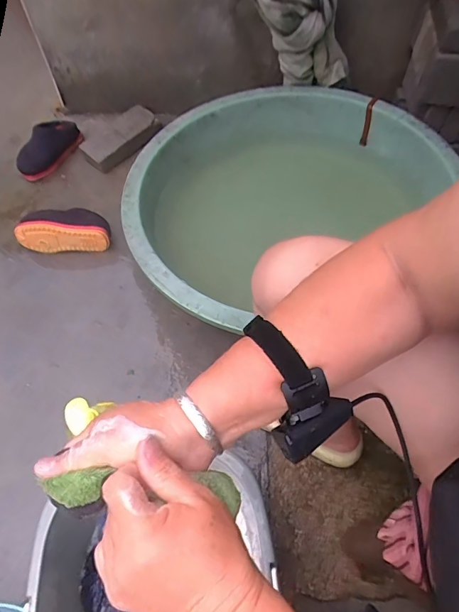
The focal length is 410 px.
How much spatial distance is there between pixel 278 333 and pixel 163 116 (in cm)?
108.9

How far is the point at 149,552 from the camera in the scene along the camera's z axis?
245 mm

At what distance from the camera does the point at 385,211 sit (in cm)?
117.1

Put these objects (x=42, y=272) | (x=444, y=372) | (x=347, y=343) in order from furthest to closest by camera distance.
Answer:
(x=42, y=272) > (x=444, y=372) > (x=347, y=343)

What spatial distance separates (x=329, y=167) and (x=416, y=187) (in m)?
0.23

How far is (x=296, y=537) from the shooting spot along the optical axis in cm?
70.3

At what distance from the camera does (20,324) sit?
93.9cm

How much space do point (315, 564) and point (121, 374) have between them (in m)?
0.50

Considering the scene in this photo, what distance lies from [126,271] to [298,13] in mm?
647

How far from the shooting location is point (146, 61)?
108.6 cm

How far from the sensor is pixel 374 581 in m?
0.67

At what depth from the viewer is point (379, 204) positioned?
1156 millimetres

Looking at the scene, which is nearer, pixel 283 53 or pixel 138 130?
pixel 283 53

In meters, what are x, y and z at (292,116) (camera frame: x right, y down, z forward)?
(0.156, -0.470, 1.021)

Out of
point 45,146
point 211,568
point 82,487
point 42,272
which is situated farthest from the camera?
point 45,146

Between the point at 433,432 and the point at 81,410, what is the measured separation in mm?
440

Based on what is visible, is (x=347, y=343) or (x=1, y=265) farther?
(x=1, y=265)

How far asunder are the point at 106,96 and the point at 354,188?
758 mm

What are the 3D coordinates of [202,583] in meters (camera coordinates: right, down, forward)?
(-0.016, 0.169, 0.250)

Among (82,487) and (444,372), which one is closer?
(82,487)

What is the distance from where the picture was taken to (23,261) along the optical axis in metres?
1.04

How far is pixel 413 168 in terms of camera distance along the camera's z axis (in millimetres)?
977

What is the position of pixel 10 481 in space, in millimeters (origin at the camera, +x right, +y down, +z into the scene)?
(-401, 321, 753)
